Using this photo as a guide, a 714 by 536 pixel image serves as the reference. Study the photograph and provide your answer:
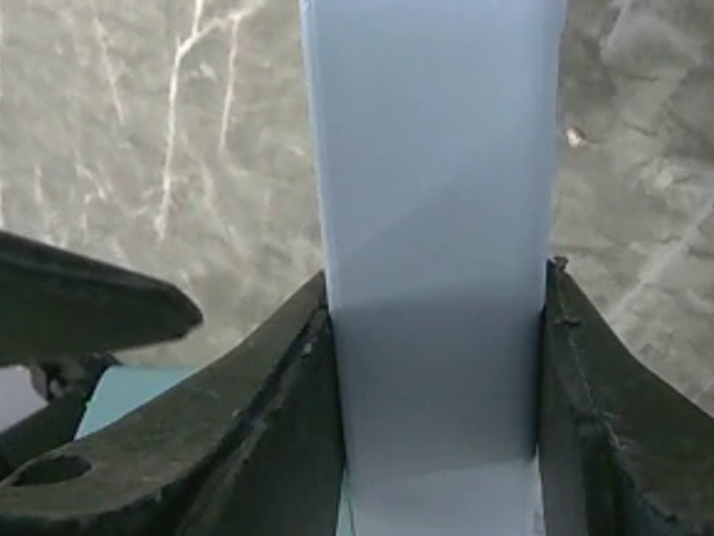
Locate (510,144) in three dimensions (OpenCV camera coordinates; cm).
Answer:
(1.7, -1.3, 10.4)

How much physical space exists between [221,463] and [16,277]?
107mm

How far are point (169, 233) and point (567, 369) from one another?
339 millimetres

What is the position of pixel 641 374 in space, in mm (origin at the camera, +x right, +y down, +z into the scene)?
(30, 11, 100)

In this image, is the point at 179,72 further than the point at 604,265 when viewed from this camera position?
Yes

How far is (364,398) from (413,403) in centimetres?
1.3

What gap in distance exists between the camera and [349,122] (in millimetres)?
104

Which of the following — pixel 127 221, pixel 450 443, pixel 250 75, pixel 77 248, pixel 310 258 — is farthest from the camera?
pixel 77 248

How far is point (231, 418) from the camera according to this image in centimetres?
9.0

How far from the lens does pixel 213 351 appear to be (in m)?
0.448

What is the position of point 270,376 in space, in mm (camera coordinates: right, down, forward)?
(-8, 11, 100)

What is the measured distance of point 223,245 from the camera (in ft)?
1.294

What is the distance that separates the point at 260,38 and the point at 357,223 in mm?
212

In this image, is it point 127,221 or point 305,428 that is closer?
point 305,428

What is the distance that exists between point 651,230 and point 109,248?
0.320 m

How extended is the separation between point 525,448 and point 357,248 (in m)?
0.040

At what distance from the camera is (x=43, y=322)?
188 millimetres

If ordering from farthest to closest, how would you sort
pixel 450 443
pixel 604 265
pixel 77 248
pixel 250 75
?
1. pixel 77 248
2. pixel 250 75
3. pixel 604 265
4. pixel 450 443

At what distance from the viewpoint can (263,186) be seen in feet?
1.150

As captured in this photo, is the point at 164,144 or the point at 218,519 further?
the point at 164,144

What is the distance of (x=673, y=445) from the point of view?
0.262ft

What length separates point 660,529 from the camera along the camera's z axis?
32 millimetres

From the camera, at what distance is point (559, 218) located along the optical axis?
24.7 cm
